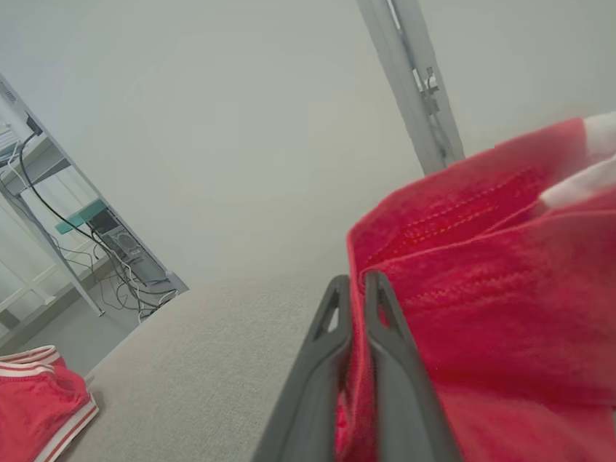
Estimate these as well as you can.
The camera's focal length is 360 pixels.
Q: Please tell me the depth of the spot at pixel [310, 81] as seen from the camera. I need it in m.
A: 0.62 m.
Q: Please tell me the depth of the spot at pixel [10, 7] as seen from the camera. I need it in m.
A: 0.87 m.
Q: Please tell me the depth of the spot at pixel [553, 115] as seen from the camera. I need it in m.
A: 0.46 m.
